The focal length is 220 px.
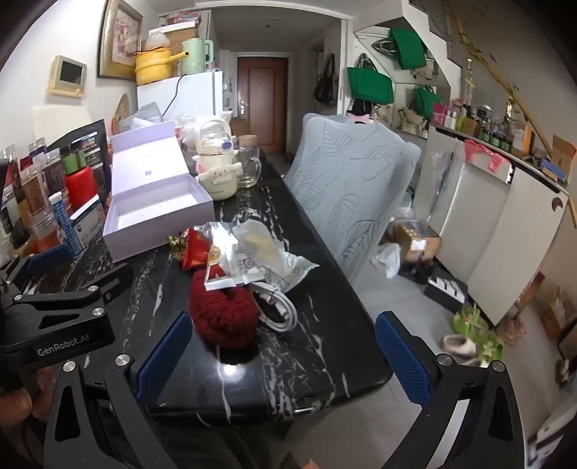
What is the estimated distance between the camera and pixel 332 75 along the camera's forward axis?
1.773 m

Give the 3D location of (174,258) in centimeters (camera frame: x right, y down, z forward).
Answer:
(-18.2, 2.1, 33.9)

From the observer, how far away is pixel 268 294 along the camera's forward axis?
0.233 m

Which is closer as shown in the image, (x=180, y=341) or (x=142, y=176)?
(x=180, y=341)

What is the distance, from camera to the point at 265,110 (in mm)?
3477

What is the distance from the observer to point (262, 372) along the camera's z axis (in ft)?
0.651

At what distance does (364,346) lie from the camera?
224 mm

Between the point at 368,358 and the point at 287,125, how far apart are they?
416.4cm

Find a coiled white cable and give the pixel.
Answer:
(280, 307)

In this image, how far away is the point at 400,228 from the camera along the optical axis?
56.82 inches

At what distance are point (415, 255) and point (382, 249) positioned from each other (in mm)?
259

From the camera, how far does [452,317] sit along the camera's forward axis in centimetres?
103.1

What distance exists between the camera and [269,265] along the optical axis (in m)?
0.260

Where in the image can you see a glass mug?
(249,168)

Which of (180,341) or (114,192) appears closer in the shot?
(180,341)

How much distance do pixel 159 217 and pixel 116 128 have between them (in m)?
0.671

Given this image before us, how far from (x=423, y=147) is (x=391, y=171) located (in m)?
1.971

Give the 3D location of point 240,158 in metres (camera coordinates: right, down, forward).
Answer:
(-0.108, -0.219, 0.519)

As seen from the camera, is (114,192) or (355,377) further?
(114,192)
